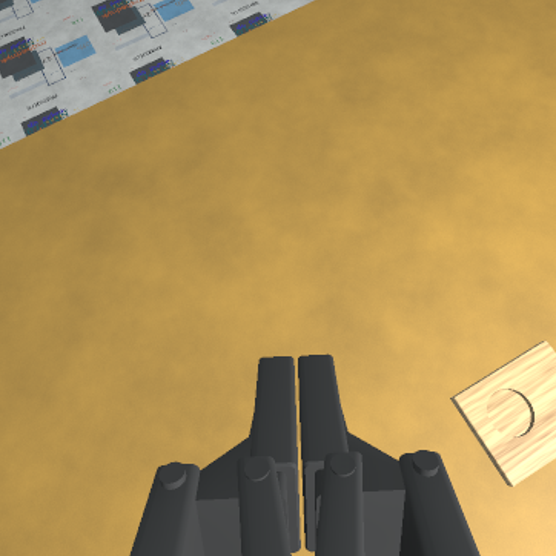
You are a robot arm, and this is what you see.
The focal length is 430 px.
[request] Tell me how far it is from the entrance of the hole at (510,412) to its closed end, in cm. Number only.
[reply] 0.6
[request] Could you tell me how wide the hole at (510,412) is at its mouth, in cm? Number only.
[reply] 2.9
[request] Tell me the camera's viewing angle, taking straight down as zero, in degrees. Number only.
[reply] 20
